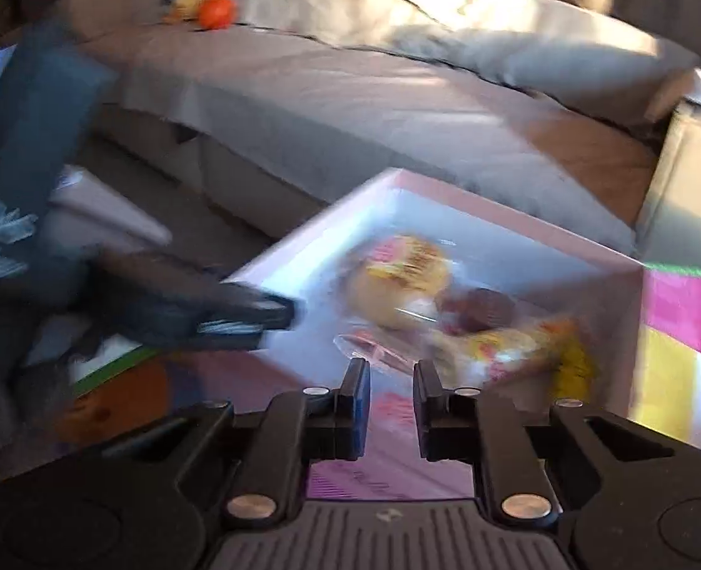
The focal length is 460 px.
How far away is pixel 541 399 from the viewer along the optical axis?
249 mm

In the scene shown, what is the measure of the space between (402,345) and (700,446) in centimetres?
21.0

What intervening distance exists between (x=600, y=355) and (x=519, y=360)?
0.06m

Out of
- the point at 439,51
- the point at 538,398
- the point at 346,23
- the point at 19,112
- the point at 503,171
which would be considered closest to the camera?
the point at 19,112

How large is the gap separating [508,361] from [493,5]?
122.4cm

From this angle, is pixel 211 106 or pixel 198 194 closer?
pixel 211 106

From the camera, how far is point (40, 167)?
0.10 meters

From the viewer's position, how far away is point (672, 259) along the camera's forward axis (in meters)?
0.58

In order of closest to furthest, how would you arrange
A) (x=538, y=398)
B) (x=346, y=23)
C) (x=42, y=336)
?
1. (x=42, y=336)
2. (x=538, y=398)
3. (x=346, y=23)

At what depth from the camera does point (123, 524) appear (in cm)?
5.1

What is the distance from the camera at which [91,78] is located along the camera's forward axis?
4.09 inches

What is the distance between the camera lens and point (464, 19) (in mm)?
1156

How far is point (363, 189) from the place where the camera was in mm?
305

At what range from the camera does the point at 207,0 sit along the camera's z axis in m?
1.47

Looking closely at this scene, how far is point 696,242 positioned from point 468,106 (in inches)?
22.27

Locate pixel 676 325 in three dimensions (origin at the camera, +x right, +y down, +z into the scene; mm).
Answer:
(268, 37, 315)

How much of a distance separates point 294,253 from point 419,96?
31.42 inches

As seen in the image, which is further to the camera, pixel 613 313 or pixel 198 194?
pixel 198 194

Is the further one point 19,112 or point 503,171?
point 503,171

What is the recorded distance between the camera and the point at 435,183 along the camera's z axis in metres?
0.33

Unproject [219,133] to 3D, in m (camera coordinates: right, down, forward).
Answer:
(-0.335, -0.376, 1.100)

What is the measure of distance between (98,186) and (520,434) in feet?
2.48

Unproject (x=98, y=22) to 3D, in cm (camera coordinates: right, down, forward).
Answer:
(-110.4, -108.2, 153.3)
